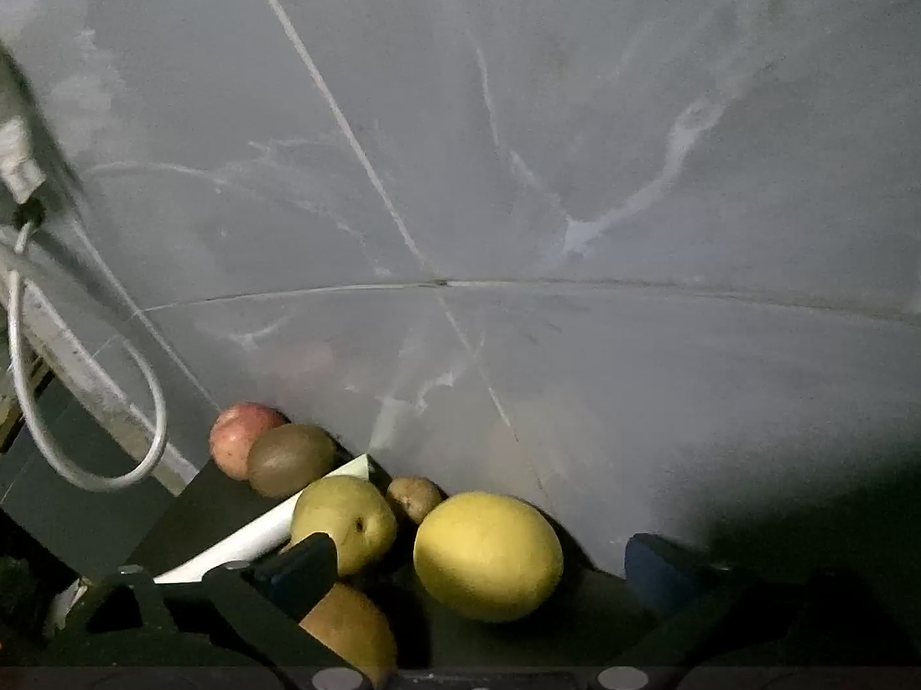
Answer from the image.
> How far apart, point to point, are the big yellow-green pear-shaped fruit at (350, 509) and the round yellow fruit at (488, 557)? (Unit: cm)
My estimate is 8.1 cm.
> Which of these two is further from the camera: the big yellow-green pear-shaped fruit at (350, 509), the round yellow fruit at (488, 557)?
The big yellow-green pear-shaped fruit.
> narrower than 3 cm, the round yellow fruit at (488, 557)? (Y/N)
N
